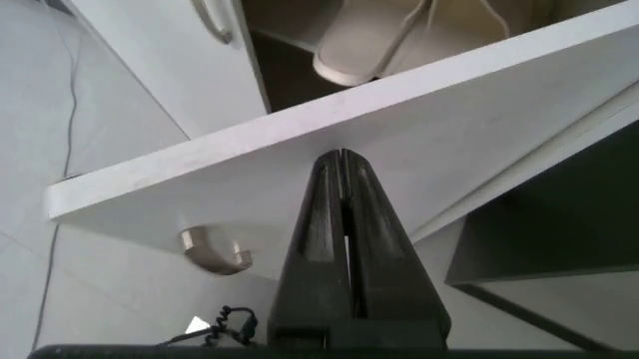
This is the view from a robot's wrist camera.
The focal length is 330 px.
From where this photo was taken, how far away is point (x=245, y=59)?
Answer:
34.7 centimetres, roughly.
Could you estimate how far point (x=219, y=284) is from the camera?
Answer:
Maybe 91.9 centimetres.
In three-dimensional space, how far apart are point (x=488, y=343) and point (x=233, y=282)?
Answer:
Just about 69.7 centimetres.
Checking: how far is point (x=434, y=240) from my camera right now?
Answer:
Depth: 92.3 centimetres.
